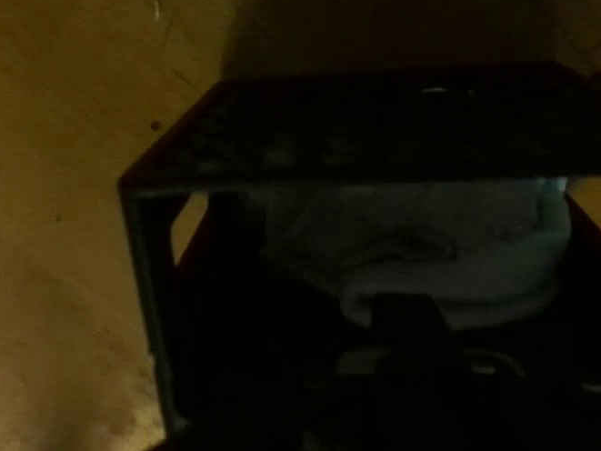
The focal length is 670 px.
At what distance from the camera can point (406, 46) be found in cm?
26.2

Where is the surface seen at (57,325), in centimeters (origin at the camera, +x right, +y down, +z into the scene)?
(-12.1, 5.0, 32.8)

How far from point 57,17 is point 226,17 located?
0.226ft

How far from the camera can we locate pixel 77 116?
0.284m

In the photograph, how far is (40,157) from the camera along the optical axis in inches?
11.55

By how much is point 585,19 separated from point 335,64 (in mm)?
94

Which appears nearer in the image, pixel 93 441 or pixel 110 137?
pixel 110 137

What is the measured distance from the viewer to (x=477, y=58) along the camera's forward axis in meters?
0.262

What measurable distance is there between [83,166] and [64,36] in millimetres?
55

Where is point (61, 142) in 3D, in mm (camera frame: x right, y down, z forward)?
(-104, -36, 290)

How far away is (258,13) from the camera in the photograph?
0.859 feet

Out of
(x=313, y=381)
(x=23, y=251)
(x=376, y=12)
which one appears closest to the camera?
(x=313, y=381)

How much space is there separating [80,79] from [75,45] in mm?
14

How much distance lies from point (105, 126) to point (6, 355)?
0.455 ft

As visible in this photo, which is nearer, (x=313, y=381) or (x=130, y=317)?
(x=313, y=381)

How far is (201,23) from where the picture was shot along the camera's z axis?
265 mm

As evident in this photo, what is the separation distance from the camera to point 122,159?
291 mm

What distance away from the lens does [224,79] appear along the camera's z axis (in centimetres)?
27.3

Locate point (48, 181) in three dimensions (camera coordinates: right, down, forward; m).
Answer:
(-0.113, -0.020, 0.297)

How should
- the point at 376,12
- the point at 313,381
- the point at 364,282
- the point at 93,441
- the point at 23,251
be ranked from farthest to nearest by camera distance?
the point at 93,441 > the point at 23,251 > the point at 376,12 > the point at 364,282 > the point at 313,381

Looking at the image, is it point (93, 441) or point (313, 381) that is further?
point (93, 441)

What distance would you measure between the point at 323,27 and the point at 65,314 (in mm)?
185

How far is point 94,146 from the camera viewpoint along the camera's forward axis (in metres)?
0.290
